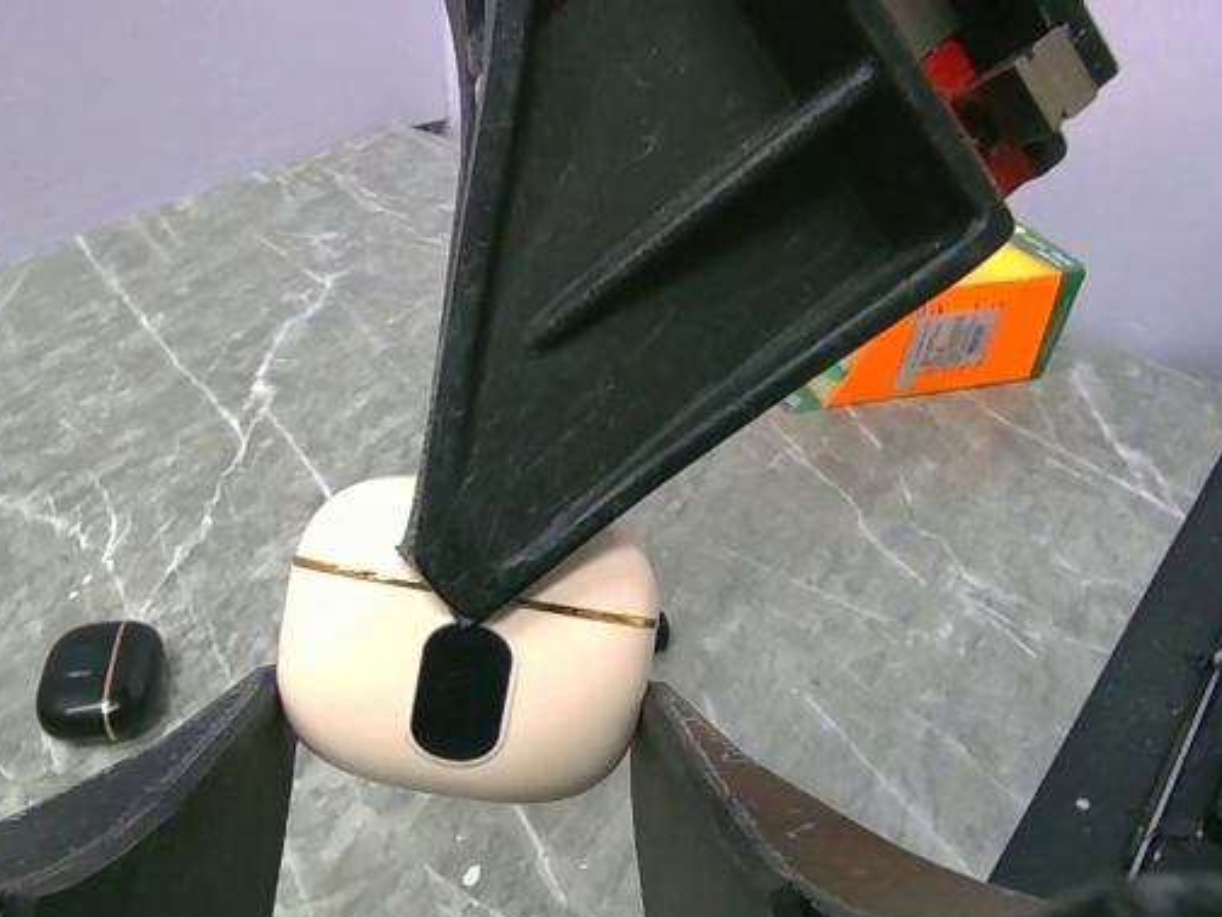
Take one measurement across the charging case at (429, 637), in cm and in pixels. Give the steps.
Real size ≈ 5.1 cm
Opposite edges: (286, 604), (644, 689)
Size in pixels = √((644 − 286)² + (689 − 604)²) = 368 px
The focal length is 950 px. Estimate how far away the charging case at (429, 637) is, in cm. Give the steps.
Distance from the camera = focal length × real size / size in pixels = 950 × 5.1 / 368 = 13.2 cm
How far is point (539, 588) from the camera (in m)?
0.127
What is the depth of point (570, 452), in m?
0.120
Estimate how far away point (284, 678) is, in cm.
13.2
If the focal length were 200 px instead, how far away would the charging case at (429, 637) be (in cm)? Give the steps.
Distance from the camera = focal length × real size / size in pixels = 200 × 5.1 / 368 = 2.8 cm
